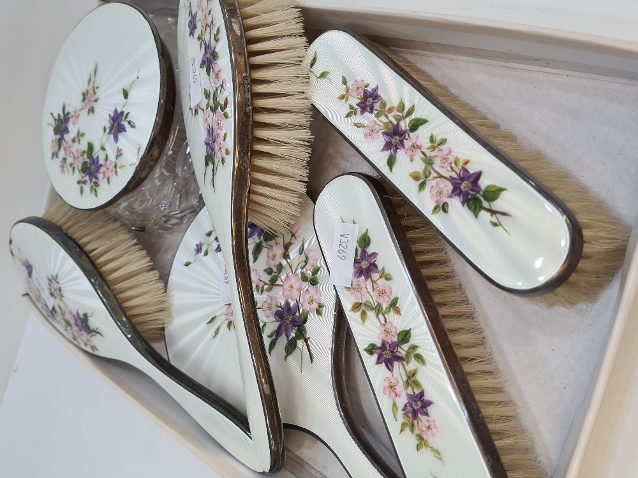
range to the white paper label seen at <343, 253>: 41.5 centimetres.
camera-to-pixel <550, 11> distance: 38.9 centimetres.
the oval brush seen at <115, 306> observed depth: 52.2 centimetres.
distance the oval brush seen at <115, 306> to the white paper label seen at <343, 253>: 17.7 centimetres.
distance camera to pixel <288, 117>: 43.1 centimetres.
